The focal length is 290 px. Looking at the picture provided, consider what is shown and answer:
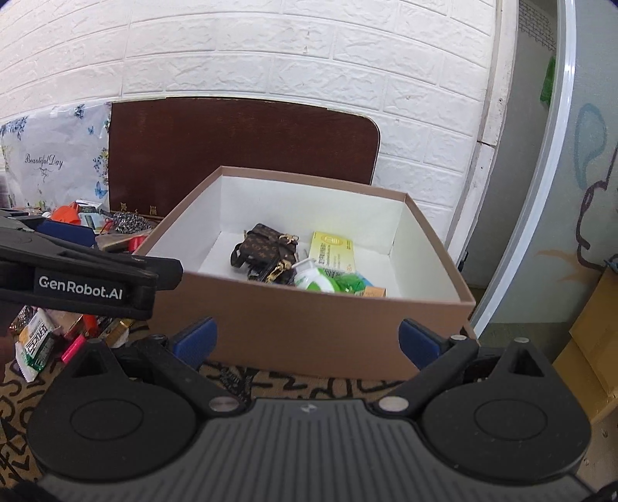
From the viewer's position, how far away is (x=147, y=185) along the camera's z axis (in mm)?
475

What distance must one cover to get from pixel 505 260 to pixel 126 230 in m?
0.769

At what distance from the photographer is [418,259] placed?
1.203 feet

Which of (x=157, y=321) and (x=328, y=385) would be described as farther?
(x=328, y=385)

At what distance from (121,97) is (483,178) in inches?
29.12

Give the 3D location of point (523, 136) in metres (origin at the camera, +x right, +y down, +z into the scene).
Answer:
(0.860, -0.473, 0.860)

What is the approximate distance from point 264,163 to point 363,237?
0.209m

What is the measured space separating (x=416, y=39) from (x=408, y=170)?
0.254m

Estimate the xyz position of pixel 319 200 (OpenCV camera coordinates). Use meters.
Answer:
(0.013, -0.084, 0.455)

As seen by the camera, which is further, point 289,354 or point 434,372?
point 289,354

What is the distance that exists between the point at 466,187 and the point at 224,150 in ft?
1.513

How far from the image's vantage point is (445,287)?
0.281 metres

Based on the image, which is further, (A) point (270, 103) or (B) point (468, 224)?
(B) point (468, 224)

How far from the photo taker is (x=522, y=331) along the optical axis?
0.700m

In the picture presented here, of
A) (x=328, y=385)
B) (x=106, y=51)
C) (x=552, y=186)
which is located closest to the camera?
(x=328, y=385)

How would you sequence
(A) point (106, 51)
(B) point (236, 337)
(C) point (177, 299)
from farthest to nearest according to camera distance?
(A) point (106, 51) > (B) point (236, 337) > (C) point (177, 299)

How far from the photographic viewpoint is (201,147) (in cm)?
44.3

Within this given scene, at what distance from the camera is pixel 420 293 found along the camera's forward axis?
0.349m

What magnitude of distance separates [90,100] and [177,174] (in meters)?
0.295

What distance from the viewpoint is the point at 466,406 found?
0.167 feet

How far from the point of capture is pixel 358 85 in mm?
430

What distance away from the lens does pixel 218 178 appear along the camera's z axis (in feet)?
1.392

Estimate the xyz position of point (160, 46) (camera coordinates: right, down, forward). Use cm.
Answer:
(-27.9, -38.3, 37.5)
